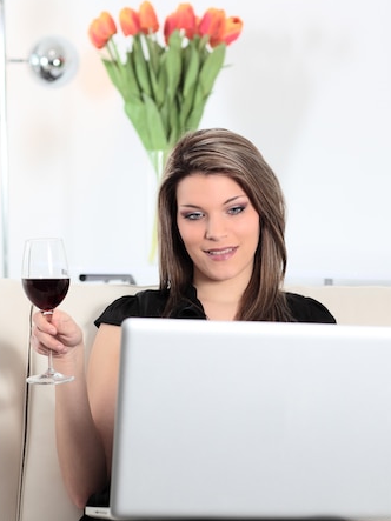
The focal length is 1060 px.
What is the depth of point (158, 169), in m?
3.60
